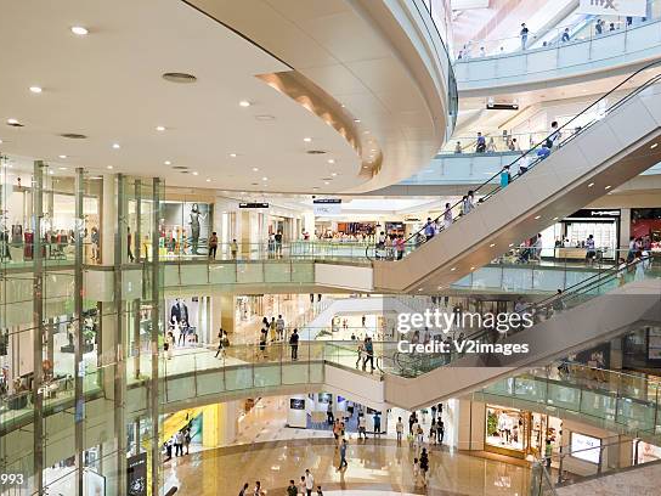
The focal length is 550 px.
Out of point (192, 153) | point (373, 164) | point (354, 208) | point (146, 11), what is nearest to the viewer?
point (146, 11)

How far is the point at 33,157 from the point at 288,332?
12580mm

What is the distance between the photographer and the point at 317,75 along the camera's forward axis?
217 inches

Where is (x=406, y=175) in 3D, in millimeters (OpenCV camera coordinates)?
(2090, -1995, 15210)

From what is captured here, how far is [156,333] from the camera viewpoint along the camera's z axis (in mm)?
16319

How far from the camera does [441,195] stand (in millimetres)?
22818

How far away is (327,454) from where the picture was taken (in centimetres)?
2179

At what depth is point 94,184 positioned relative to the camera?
1449 centimetres

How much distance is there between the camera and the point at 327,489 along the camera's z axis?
60.8 feet

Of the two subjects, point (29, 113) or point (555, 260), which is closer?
point (29, 113)

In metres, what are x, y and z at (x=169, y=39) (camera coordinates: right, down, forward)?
(-1.31, -1.70, 4.44)

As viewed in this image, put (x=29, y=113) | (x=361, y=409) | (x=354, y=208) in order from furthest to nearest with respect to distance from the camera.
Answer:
1. (x=354, y=208)
2. (x=361, y=409)
3. (x=29, y=113)

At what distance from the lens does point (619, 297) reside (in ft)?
43.4

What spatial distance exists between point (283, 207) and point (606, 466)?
28854mm

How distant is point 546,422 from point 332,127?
61.9 ft

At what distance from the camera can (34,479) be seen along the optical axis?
12.0 metres

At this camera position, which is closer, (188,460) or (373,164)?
(373,164)

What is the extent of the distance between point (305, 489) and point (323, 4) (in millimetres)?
17182

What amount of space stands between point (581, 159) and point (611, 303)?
407 centimetres

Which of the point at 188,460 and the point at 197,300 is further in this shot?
the point at 197,300

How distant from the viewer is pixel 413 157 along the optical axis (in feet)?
37.2

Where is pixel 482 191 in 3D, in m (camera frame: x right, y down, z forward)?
(5.69, -2.11, 20.69)

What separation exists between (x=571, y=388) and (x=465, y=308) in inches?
163
